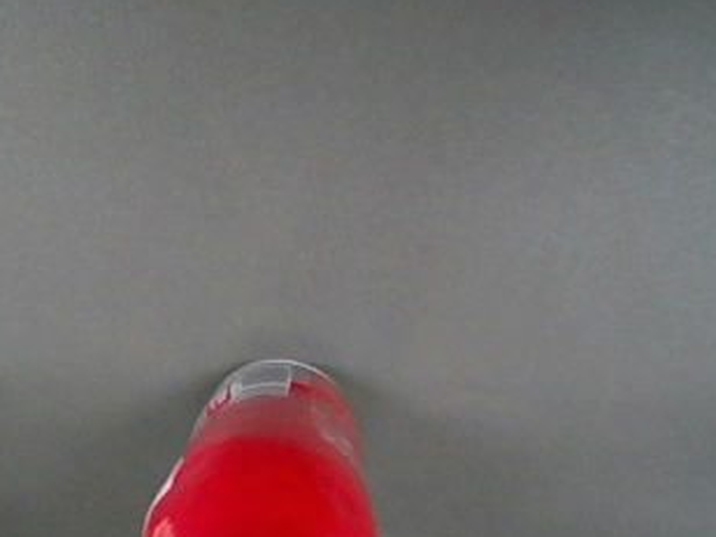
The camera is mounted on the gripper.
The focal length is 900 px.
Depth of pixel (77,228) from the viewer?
29.0 centimetres
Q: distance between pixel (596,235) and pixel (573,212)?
1.1 centimetres
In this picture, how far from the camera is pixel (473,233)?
30.1 centimetres
